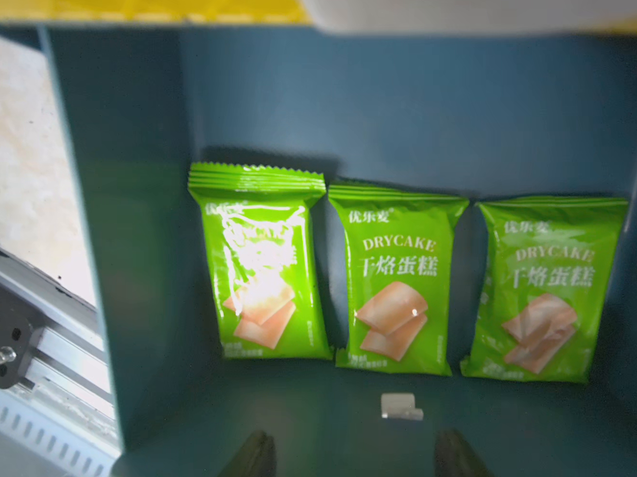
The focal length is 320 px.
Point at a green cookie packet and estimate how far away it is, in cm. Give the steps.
Location: (553, 238)
Endpoints: (533, 380), (553, 196)
Apparent size = sqrt((553 - 533)**2 + (380 - 196)**2) = 185 px
Actual size ~ 10.2 cm
Depth = focal length * actual size / apparent size = 320 * 10.2 / 185 = 17.6 cm
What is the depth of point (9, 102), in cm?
21.9
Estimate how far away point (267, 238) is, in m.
0.180
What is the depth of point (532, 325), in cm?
18.7
